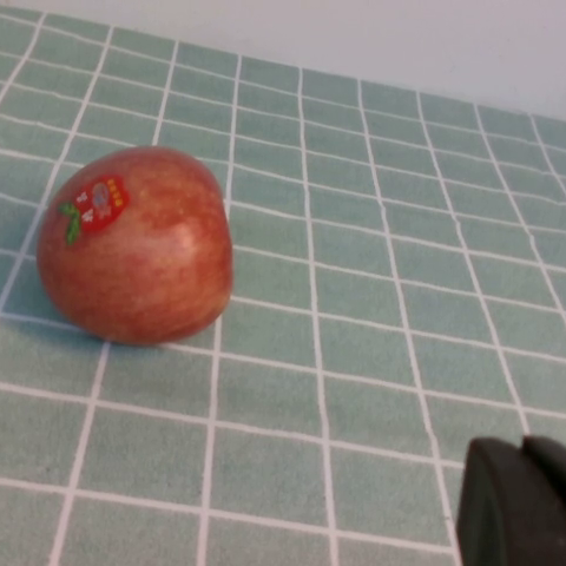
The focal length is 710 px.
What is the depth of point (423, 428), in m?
0.338
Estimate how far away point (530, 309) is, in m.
0.418
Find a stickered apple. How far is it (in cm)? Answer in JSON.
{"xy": [135, 244], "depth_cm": 28.0}
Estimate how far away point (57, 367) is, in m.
0.316
